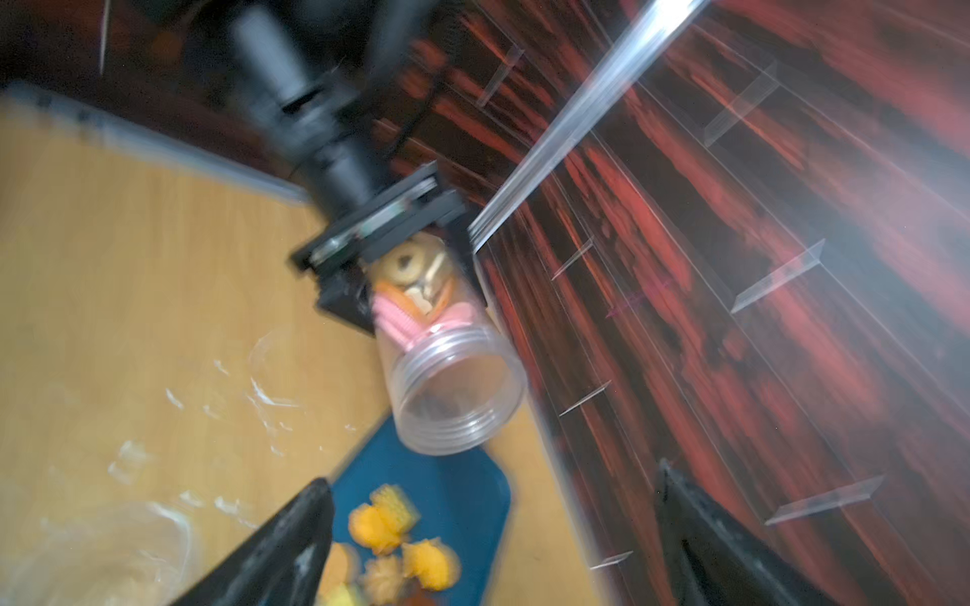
Q: Give the along-axis distance from the fingertip plane to the blue tray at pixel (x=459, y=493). Answer in m. Round it.
A: Approximately 0.24 metres.
Q: Gripper needs to go left or right to reach the blue tray?
A: Left.
